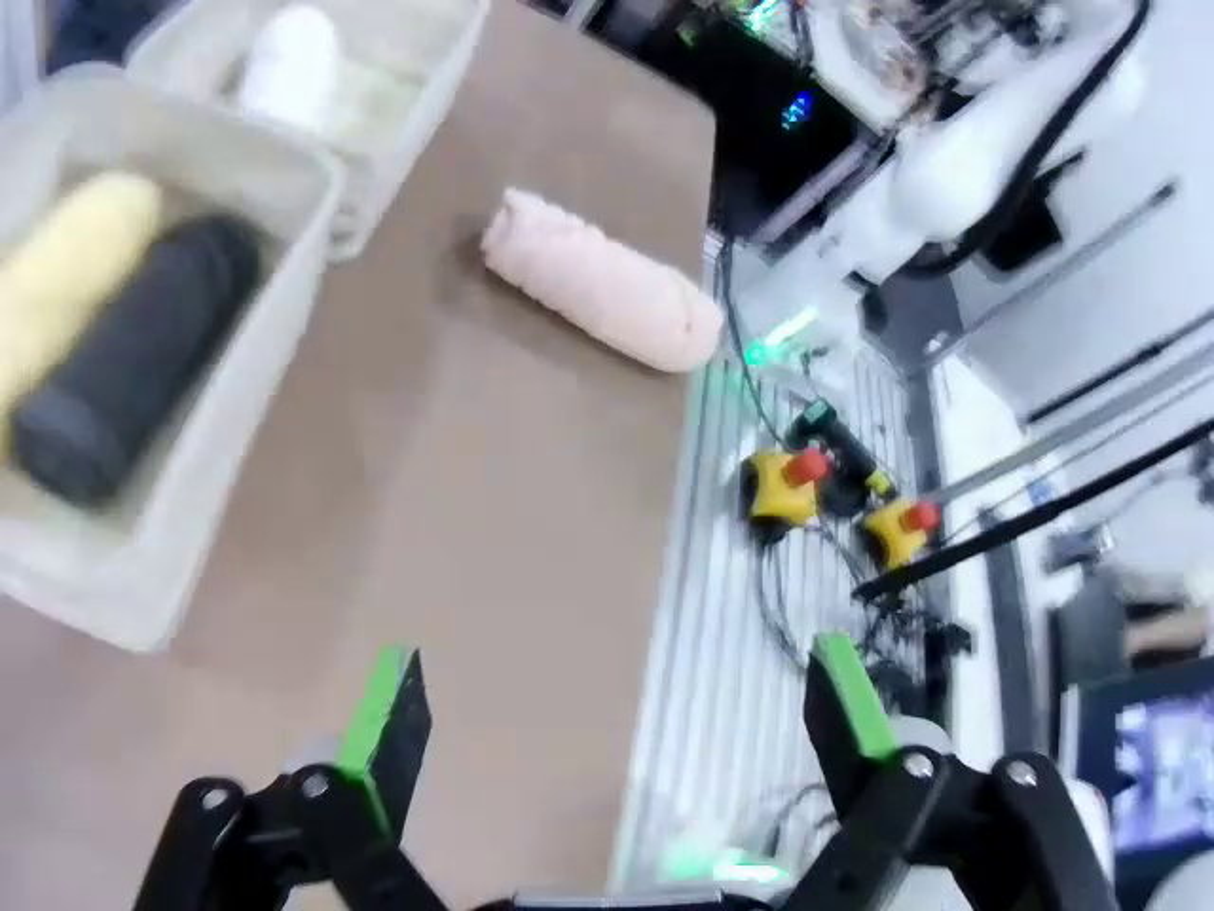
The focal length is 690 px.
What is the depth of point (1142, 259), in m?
1.928
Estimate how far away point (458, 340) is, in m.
0.517
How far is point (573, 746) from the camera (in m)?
0.434
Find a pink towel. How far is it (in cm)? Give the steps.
Pixel: (638, 304)
Edge pixels: (491, 226), (715, 346)
Size in pixels = √((715 − 491)² + (346 − 226)²) = 254 px
Actual size ≈ 21.2 cm
Distance = focal length × actual size ÷ size in pixels = 690 × 21.2 ÷ 254 = 57.6 cm
